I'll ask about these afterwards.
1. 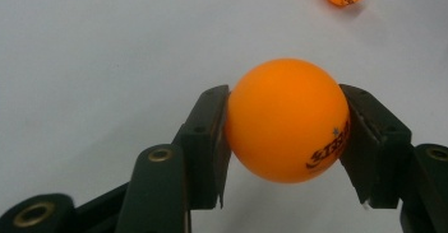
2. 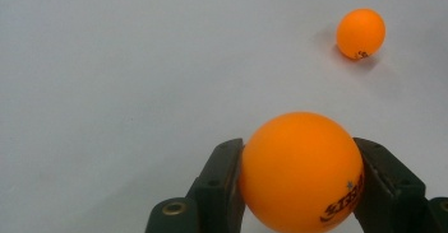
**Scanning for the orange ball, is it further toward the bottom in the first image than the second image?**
no

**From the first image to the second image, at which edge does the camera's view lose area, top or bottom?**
bottom

